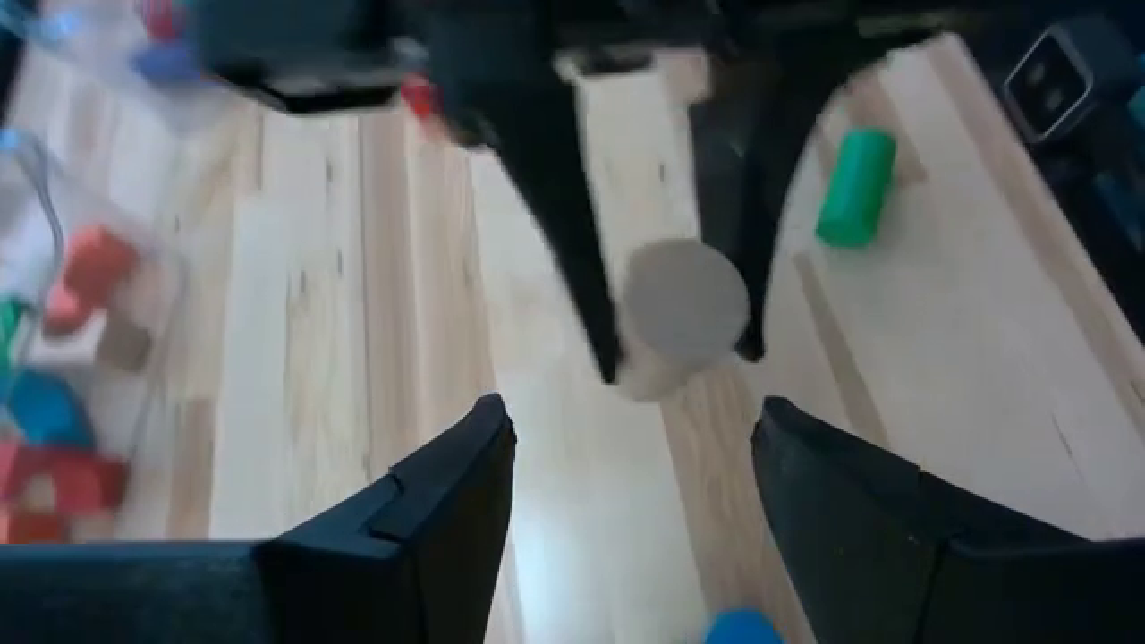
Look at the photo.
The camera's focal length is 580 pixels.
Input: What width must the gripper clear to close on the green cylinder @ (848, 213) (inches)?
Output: 1.1 inches
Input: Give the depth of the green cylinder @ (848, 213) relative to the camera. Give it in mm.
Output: 298 millimeters
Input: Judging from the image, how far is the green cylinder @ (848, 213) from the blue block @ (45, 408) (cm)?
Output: 47.5 centimeters
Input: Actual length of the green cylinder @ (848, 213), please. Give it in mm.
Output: 64 millimeters
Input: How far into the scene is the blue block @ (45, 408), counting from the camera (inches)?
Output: 13.6 inches
